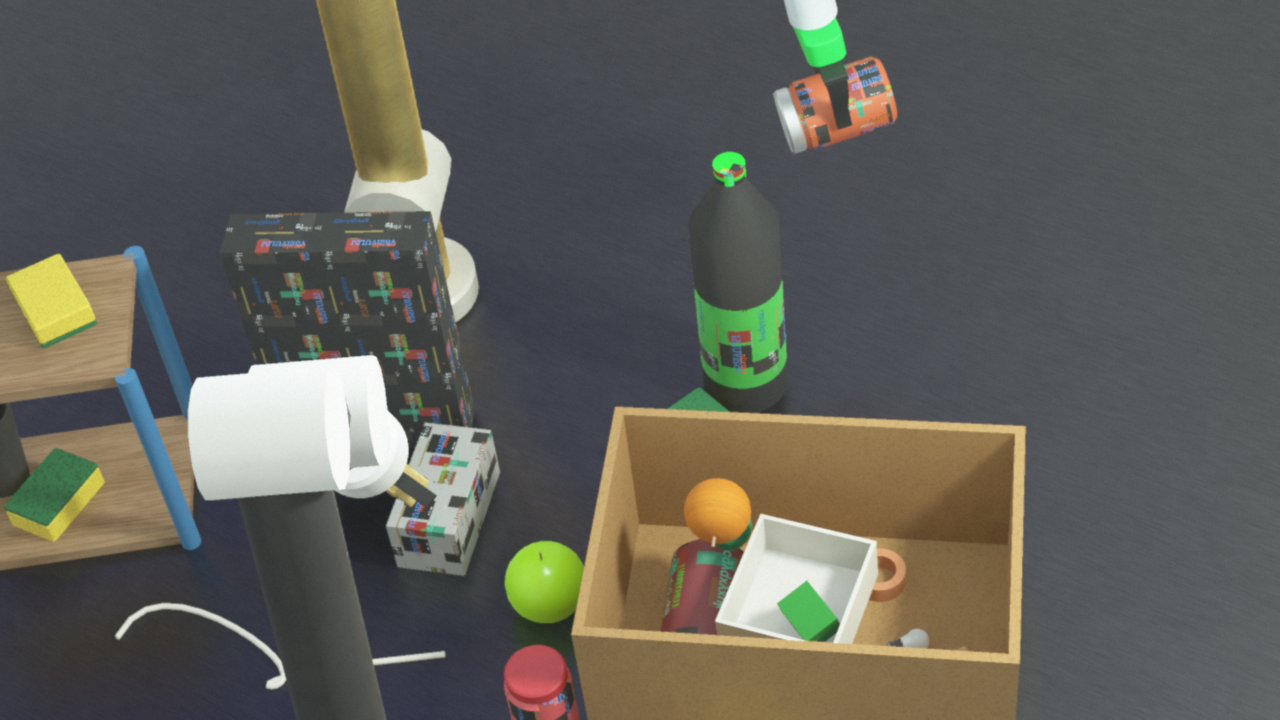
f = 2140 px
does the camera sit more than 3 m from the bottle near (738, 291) No
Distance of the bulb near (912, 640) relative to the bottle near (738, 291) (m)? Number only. 0.38
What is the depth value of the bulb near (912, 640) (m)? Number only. 1.98
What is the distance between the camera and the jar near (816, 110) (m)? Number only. 2.07
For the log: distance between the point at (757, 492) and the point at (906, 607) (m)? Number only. 0.18
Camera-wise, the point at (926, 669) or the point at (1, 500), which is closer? point at (926, 669)
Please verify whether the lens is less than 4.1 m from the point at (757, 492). Yes
